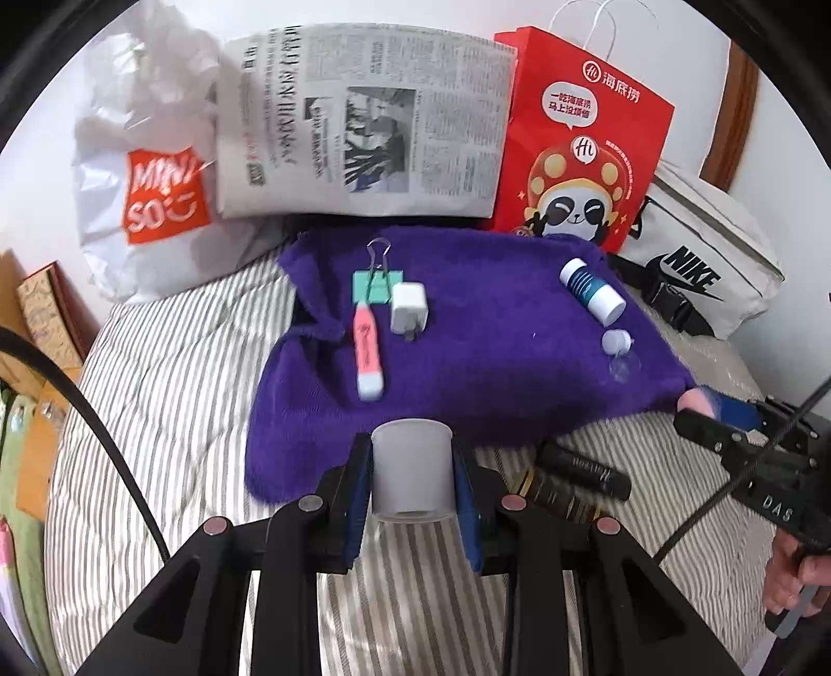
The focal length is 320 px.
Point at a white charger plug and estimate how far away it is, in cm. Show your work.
Pixel: (409, 307)
Edges: (409, 282), (409, 339)
Apparent size = 339 − 282 = 57 px
Actual size ≈ 4.4 cm
Depth = focal length × actual size / apparent size = 320 × 4.4 / 57 = 24.7 cm
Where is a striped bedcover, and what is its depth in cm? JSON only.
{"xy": [172, 385], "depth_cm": 19.9}
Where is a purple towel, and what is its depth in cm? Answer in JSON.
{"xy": [494, 364], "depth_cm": 23.6}
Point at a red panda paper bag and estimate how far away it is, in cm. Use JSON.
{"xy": [577, 151], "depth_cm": 25.6}
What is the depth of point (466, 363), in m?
0.23
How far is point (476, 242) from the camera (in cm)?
30.9
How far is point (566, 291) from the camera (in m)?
0.32
